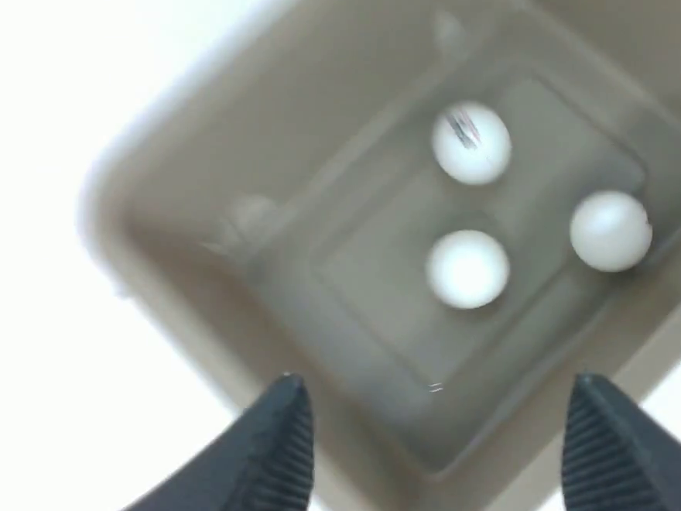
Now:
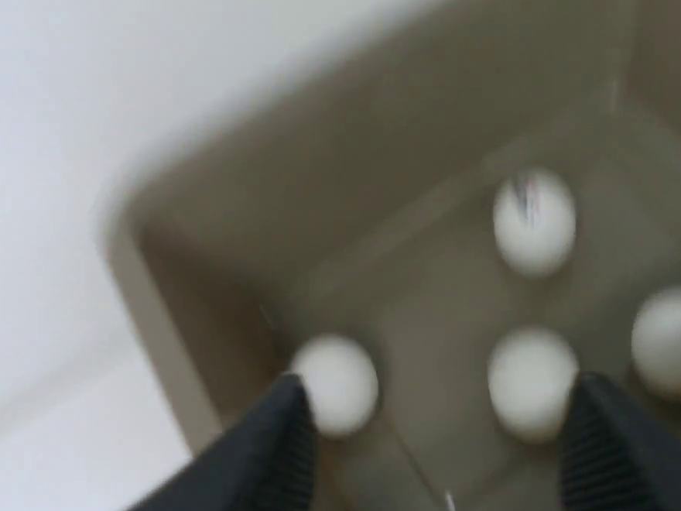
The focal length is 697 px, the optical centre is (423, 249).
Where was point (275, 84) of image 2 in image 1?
[217, 52]
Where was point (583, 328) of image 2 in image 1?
[533, 223]
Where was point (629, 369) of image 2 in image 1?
[576, 253]
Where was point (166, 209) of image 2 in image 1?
[144, 199]
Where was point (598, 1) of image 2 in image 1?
out of view
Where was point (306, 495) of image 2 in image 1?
on the gripper
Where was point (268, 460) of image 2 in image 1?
on the gripper
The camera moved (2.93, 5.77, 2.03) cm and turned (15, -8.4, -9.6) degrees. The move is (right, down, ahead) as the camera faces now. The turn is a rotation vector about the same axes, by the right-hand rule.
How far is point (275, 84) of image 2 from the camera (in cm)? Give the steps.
In image 1: (217, 52)
Lens distortion: small
With the camera's turn undone = (217, 52) rotated by (-15, 8.4, 9.6) degrees = (349, 221)
Shift in y = 221 - 84 = 137 px
Pixels from centre = 221 - 249 = -28 px
Depth = (focal length * move down - pixels from centre * move ahead) / shift = (697 * 5.77 - (-28) * 2.03) / 137 = (4021.69 - (-56.84)) / 137 = 4078.53 / 137 = 29.8 cm
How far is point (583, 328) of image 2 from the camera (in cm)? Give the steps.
In image 1: (533, 223)
Lens distortion: small
With the camera's turn undone = (533, 223) rotated by (-15, 8.4, 9.6) degrees = (633, 439)
Shift in y = 439 - 328 = 111 px
Pixels from centre = 439 - 249 = 190 px
Depth = (focal length * move down - pixels from centre * move ahead) / shift = (697 * 5.77 - 190 * 2.03) / 111 = (4021.69 - 385.7) / 111 = 3635.99 / 111 = 32.8 cm
